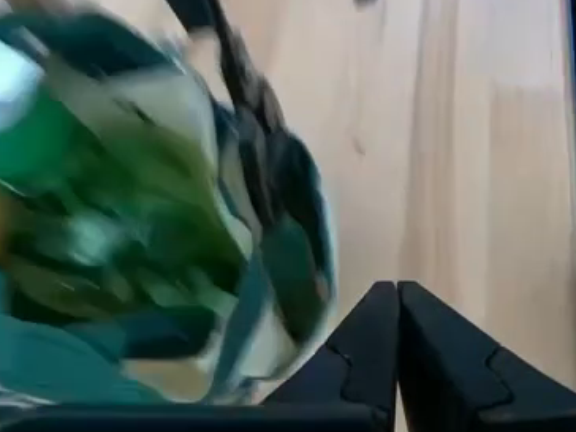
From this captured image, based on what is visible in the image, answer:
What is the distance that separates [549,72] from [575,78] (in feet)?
0.052

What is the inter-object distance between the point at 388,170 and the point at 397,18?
0.116 metres

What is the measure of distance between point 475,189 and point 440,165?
24 mm

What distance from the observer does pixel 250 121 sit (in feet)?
0.524

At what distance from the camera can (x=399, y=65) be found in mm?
321

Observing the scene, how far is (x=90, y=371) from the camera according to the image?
0.520ft

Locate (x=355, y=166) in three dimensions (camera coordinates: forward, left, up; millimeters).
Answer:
(297, -40, 29)

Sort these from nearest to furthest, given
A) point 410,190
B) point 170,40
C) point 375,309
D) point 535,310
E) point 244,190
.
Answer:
1. point 375,309
2. point 244,190
3. point 535,310
4. point 410,190
5. point 170,40

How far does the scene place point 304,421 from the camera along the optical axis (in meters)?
0.035

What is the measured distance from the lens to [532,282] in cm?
25.4

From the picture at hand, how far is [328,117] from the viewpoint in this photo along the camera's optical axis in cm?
31.3

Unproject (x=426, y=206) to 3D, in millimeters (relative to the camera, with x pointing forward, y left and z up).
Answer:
(280, -78, 5)

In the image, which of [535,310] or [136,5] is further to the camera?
[136,5]

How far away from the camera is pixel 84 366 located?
0.522 ft

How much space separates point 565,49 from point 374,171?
151 mm

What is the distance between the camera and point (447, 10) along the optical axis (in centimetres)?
33.4

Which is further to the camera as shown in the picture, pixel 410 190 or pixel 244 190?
pixel 410 190

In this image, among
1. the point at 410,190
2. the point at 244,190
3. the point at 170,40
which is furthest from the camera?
the point at 170,40

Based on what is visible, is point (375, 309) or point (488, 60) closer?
point (375, 309)

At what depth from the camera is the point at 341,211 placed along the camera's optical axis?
0.941 feet

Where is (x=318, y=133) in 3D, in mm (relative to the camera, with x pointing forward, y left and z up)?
(309, -19, 50)

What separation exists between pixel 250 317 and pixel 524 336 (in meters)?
0.160

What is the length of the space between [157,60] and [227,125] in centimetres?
3.6
